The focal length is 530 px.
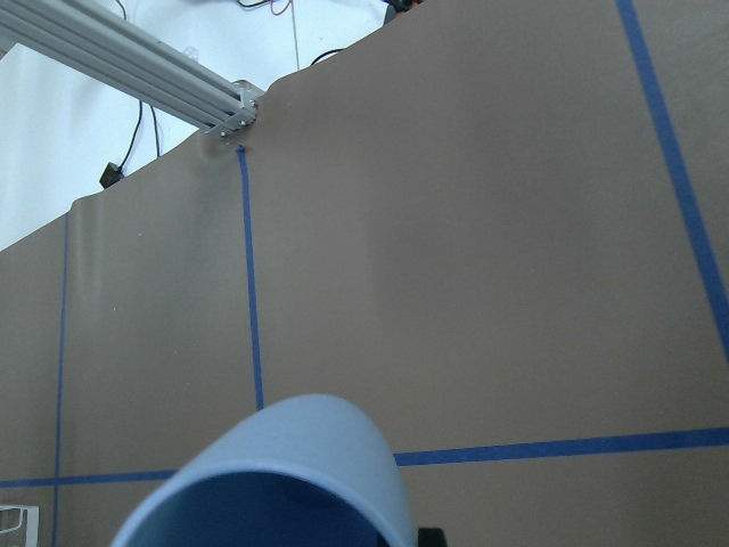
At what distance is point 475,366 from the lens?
0.401 meters

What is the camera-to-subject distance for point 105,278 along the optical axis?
2.506ft

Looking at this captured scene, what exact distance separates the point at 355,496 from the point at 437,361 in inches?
11.86

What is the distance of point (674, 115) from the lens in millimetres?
343

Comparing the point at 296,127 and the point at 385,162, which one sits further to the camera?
the point at 296,127

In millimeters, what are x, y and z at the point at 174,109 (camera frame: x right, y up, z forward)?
(-199, 170, 551)

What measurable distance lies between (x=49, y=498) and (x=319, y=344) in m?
0.555

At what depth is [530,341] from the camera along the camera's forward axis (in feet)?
1.242

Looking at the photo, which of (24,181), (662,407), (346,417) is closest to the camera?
(346,417)

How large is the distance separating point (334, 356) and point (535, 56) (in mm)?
304

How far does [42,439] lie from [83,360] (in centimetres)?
15.9

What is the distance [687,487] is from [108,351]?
0.692 m

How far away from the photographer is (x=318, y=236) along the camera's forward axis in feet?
1.709

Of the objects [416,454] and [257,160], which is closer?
[416,454]

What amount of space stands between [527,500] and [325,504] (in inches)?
8.39

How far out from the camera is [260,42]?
2.560 ft

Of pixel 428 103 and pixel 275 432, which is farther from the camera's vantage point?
pixel 428 103

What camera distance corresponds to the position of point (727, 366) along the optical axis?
306 mm

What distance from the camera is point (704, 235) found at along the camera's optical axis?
0.323m

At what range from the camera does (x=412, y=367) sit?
0.434 metres

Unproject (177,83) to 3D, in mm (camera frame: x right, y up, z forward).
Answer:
(-184, 184, 515)

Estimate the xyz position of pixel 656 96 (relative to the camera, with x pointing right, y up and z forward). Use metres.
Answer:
(0.196, 0.118, 0.351)

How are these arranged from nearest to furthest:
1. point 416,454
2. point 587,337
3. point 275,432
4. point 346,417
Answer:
point 275,432
point 346,417
point 587,337
point 416,454
